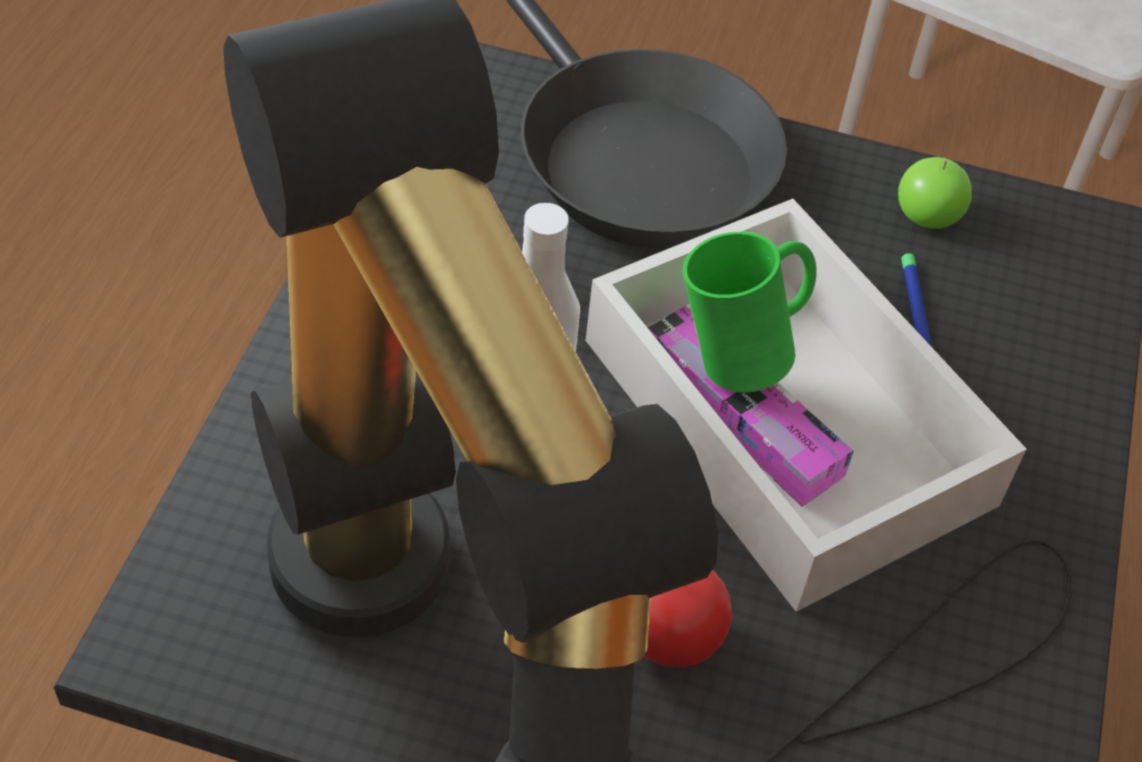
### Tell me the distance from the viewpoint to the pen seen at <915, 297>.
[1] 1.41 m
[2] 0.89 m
1

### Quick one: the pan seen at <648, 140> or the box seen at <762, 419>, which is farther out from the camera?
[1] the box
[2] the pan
2

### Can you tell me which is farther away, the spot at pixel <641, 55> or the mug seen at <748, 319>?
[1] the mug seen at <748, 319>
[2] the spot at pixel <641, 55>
2

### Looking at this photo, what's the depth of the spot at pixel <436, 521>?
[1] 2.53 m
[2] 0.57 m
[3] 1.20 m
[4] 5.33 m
3

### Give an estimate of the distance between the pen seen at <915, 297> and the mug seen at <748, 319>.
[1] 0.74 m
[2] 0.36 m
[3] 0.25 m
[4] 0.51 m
3

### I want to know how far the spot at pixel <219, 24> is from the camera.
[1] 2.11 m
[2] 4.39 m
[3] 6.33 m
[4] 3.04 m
4

